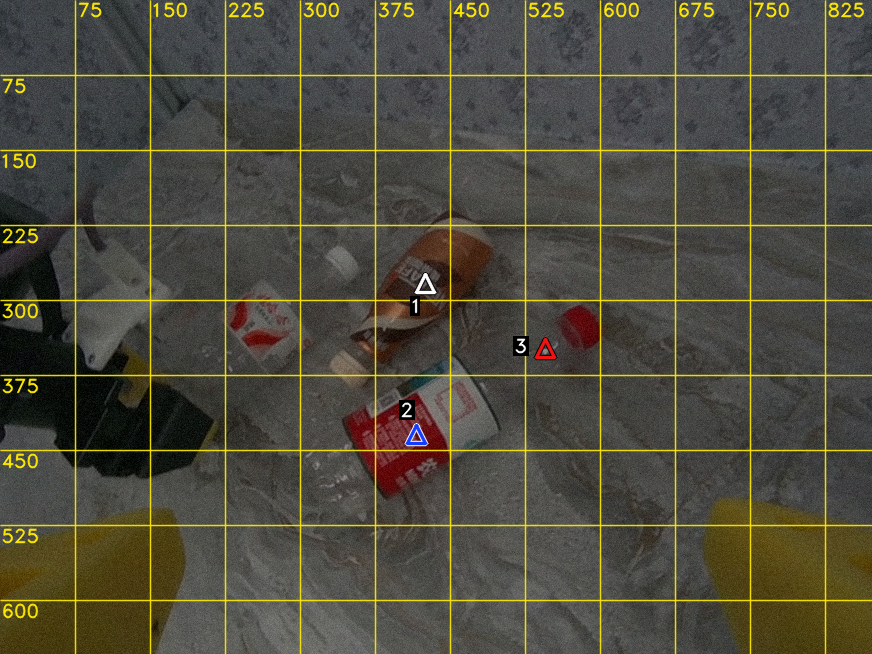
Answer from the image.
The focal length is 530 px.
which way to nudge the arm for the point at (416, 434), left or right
left

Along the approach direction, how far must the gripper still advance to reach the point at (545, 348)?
about 29.9 cm

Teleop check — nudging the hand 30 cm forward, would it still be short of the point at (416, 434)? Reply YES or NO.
NO

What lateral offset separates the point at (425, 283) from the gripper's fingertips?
left: 0.9 cm

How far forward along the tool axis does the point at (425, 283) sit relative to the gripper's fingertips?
about 32.2 cm

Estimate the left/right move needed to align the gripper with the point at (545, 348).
right: 8.4 cm

